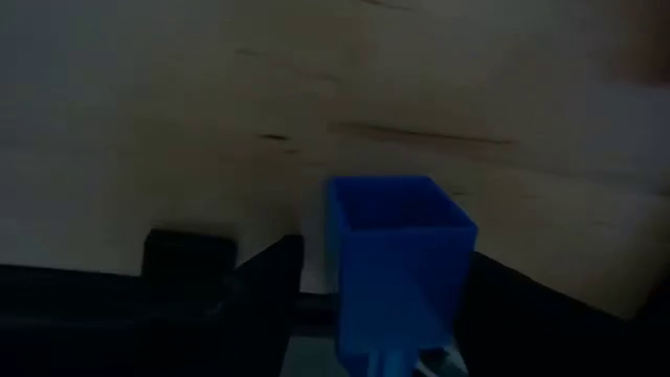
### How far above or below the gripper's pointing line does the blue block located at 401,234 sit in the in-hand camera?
up 20 millimetres

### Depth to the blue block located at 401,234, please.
75 millimetres

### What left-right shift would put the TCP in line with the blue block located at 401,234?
right 3 millimetres

